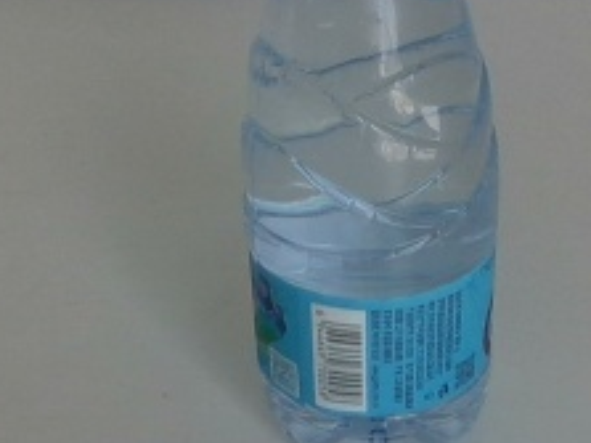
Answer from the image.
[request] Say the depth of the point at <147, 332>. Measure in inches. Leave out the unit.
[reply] 15.1
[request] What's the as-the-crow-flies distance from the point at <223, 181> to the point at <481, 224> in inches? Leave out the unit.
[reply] 7.5
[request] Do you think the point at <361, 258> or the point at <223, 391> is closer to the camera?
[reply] point at <361, 258>
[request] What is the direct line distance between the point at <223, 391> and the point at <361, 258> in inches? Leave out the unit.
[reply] 3.7
